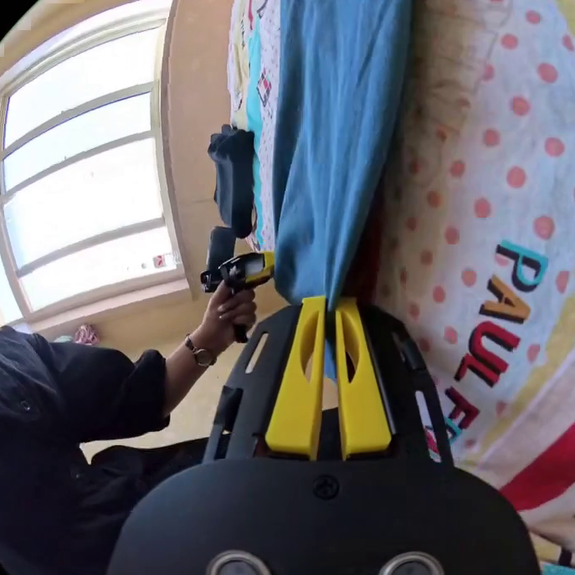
Measured from the camera, pixel 274,302 is 159.5 cm away.
Measured from the camera, pixel 362,424 is 5.8 cm away.
The range from the camera to pixel 407,509 is 3.2 cm.
In this image, pixel 216,300 is behind pixel 429,162 by roughly 29.2 cm.
The depth at pixel 387,490 is 3.6 cm.
